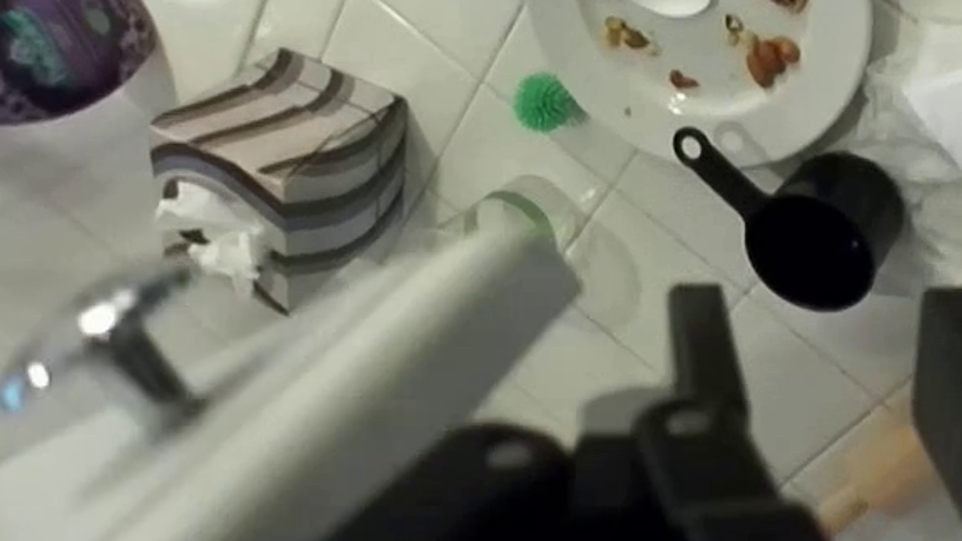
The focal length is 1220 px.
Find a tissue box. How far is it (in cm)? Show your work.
Location: (288, 139)
Endpoints: (234, 83), (365, 248)
Apparent span = √((365 - 234)² + (248 - 83)²) = 211 px
True span ≈ 14.4 cm
Distance = focal length · true span / apparent span = 1220 · 14.4 / 211 = 83.3 cm
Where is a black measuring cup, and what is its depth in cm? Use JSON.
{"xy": [822, 227], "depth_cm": 67.1}
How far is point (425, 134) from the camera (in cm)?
86.7
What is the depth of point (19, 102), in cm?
85.7
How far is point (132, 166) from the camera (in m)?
0.967
